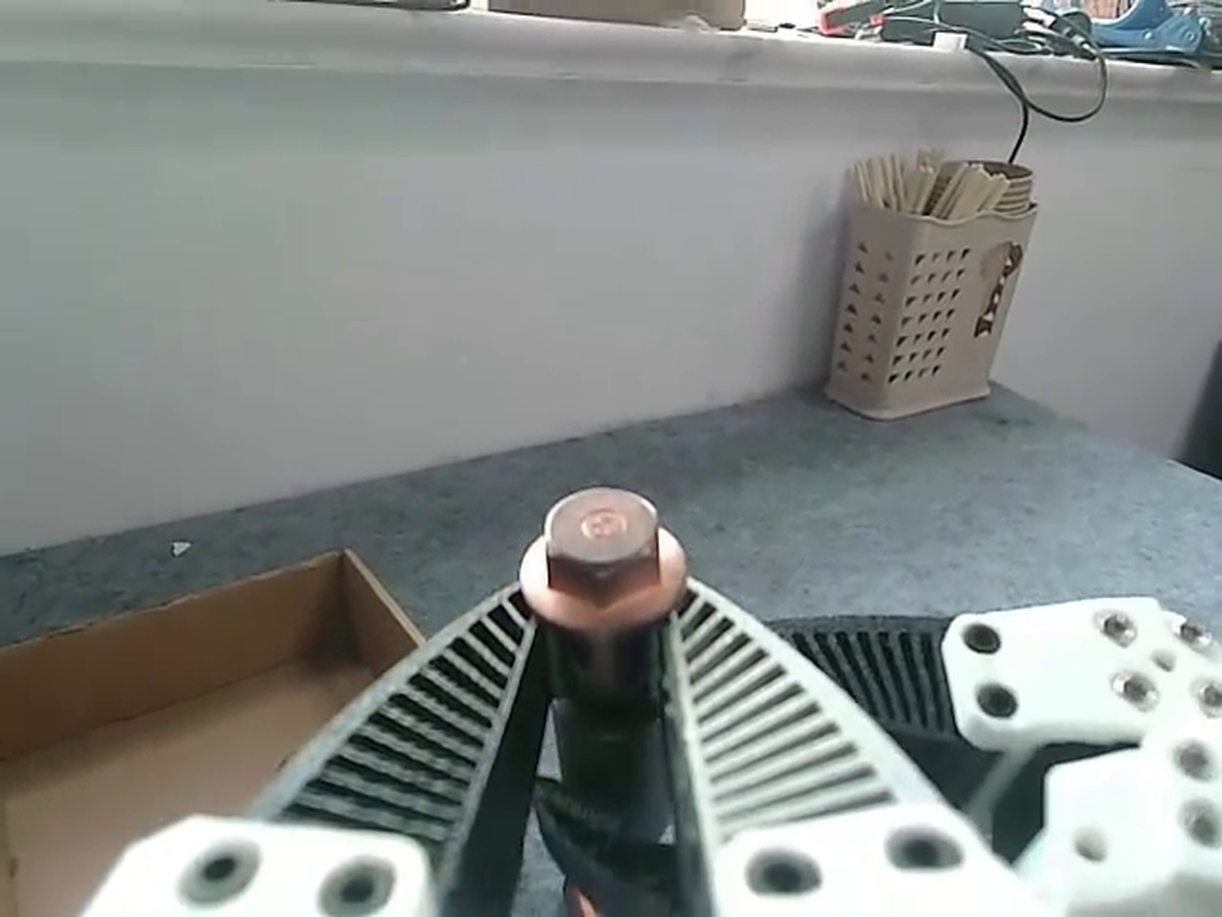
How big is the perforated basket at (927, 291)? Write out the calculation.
True size ≈ 15.4 cm
Edge pixels: (915, 410), (943, 221)
Size in the image = √((943 − 915)² + (410 − 221)²) = 191 px
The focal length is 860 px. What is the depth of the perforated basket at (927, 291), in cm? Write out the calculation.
Distance from the camera = focal length × true size ÷ size in the image = 860 × 15.4 ÷ 191 = 69.3 cm
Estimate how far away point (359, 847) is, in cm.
7.4
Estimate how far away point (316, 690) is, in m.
0.380
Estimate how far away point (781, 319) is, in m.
0.669
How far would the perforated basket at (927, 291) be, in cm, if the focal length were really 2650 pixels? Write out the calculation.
Distance from the camera = focal length × true size ÷ size in the image = 2650 × 15.4 ÷ 191 = 213.7 cm
